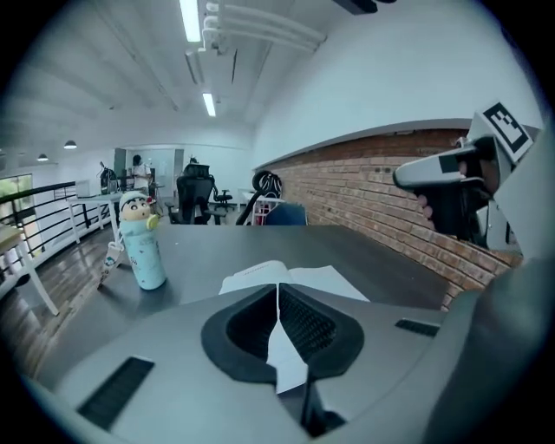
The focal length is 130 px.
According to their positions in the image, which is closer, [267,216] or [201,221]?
[267,216]

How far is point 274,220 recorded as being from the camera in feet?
4.620

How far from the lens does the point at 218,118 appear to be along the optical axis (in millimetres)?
3780

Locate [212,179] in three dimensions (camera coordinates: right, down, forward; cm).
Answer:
(-89.9, -56.0, 168.6)

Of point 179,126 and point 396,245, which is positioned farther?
point 179,126

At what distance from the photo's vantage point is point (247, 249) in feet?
1.701

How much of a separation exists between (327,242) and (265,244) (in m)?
0.336

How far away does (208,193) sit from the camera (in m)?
1.741

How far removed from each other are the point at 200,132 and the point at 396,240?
5.630 metres

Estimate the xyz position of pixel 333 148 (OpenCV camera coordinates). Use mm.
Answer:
(543, -685, 1117)

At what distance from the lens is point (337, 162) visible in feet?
3.553

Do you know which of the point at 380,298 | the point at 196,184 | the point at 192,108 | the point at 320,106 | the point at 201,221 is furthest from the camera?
the point at 192,108

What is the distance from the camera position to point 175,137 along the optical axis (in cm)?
349.9

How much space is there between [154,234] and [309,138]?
1496 mm

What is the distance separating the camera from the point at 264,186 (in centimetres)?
223.9

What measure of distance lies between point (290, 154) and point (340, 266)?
68.82 inches

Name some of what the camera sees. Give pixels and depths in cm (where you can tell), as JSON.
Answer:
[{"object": "dark grey table", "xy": [381, 251], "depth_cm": 60.5}, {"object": "pale blue bottle", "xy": [145, 261]}]

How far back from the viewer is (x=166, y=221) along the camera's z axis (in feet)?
9.123
